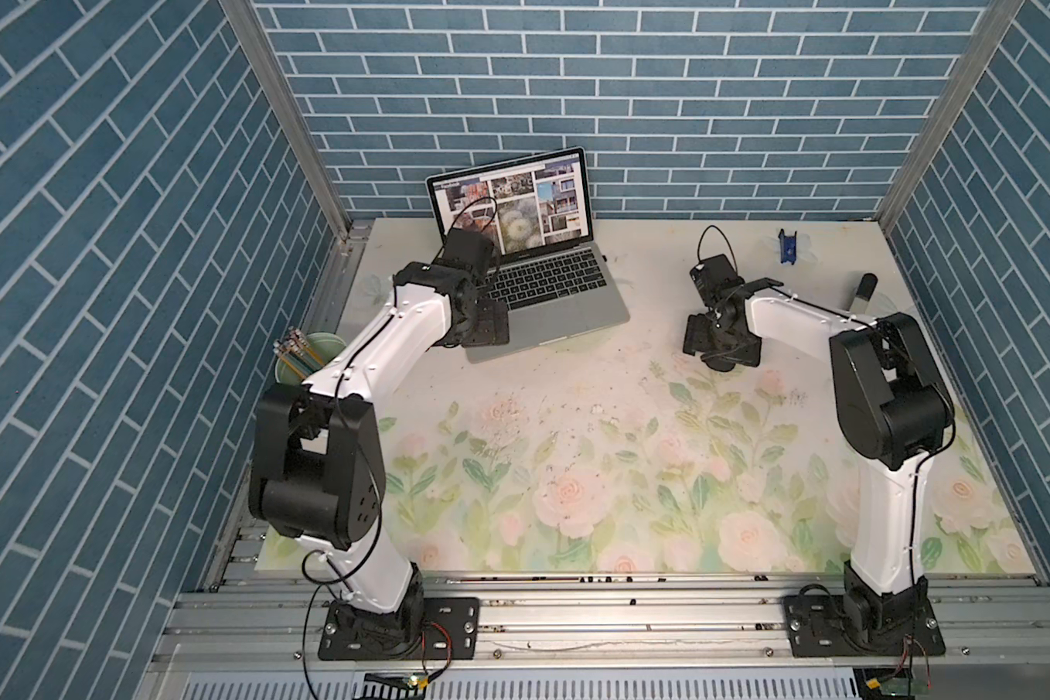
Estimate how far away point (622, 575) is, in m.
0.82
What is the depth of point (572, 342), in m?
1.04
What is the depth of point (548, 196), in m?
1.11
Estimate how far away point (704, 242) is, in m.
0.88
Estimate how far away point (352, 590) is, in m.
0.59
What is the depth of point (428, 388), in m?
0.98
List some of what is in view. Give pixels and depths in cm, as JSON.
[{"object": "blue binder clip", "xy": [789, 244], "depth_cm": 117.4}]
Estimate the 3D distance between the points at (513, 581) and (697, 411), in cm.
38.5
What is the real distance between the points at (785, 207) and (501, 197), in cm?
61.8
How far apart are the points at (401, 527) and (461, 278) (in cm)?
43.1
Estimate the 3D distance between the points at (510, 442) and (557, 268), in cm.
36.8
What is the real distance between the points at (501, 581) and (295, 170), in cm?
82.7
